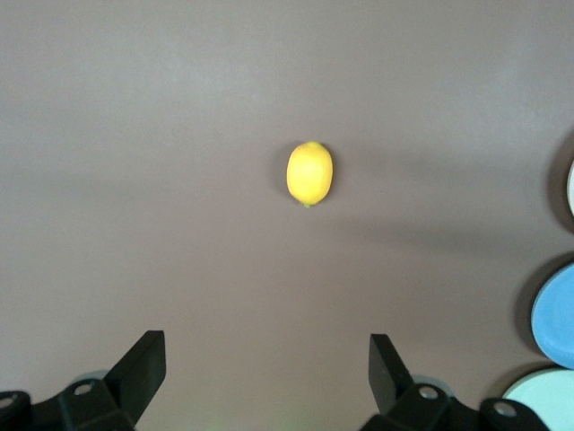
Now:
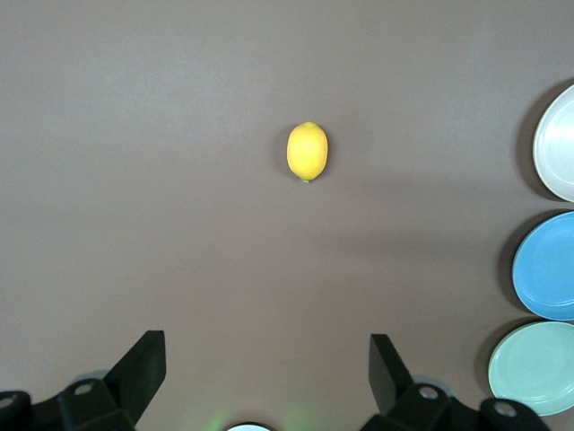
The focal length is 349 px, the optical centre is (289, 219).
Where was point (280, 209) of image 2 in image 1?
[277, 232]
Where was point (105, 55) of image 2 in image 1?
[90, 55]
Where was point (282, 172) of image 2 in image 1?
[282, 193]
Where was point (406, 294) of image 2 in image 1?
[411, 330]
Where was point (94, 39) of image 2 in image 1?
[79, 37]
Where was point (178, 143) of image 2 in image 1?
[169, 155]
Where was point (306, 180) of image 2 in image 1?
[307, 205]
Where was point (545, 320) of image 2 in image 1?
[564, 366]
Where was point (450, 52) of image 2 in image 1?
[480, 67]
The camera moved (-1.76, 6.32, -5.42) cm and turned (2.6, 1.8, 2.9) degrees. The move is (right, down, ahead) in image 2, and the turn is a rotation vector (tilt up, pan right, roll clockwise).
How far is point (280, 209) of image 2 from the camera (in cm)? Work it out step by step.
Same point in image 1: (277, 232)
Lens distortion: small
With the camera's turn undone = (277, 232) rotated by (-2.6, -1.8, -2.9) degrees = (267, 249)
Shift in y = 249 - 209 = 40 px
Pixels from centre = 249 - 219 = 30 px
Depth = (focal length * move down - pixels from centre * move ahead) / shift = (349 * 6.32 - 30 * (-5.42)) / 40 = (2205.68 - (-162.6)) / 40 = 2368.28 / 40 = 59.2 cm
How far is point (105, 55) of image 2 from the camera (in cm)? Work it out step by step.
Same point in image 1: (90, 55)
Lens distortion: small
With the camera's turn undone = (90, 55) rotated by (-2.6, -1.8, -2.9) degrees = (72, 82)
Shift in x = 72 - 105 = -33 px
Pixels from centre = 72 - 289 = -217 px
Depth = (focal length * move right - pixels from centre * move ahead) / shift = (349 * (-1.76) - (-217) * (-5.42)) / (-33) = (-614.24 - 1176.14) / (-33) = -1790.38 / (-33) = 54.3 cm
